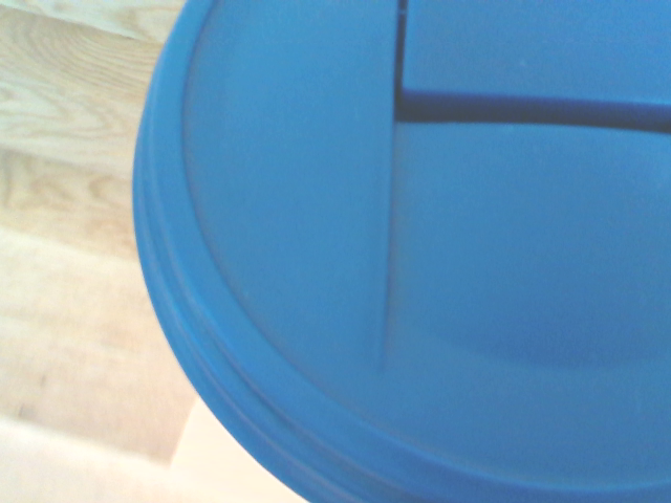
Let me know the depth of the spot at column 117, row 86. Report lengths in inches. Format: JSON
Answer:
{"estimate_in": 15.9}
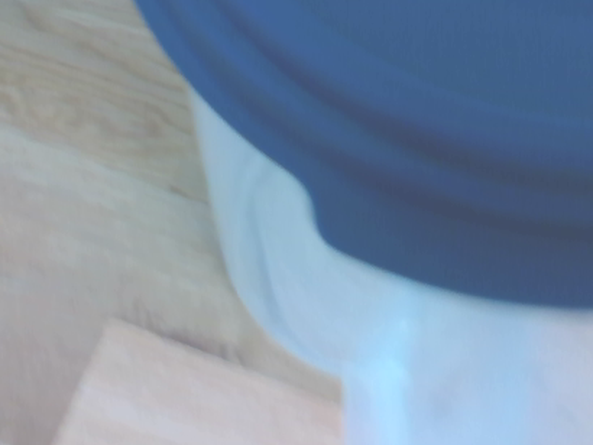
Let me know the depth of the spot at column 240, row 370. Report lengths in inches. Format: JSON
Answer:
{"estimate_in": 12.0}
